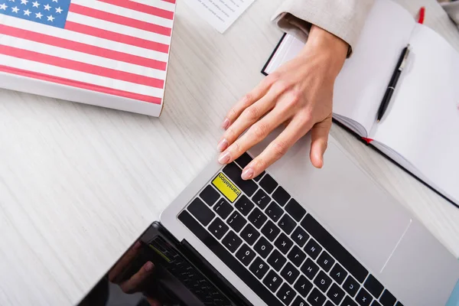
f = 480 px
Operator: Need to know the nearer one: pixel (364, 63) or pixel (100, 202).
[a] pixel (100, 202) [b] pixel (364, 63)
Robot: a
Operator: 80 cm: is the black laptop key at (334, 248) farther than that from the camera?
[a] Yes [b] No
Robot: b
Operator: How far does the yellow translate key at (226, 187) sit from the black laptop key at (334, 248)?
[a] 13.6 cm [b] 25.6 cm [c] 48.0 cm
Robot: a
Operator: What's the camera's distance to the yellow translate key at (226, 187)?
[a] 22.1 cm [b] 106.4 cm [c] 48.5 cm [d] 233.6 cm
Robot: c
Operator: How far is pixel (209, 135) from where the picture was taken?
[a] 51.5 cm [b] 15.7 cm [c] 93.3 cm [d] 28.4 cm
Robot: a
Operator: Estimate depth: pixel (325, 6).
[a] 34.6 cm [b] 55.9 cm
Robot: b
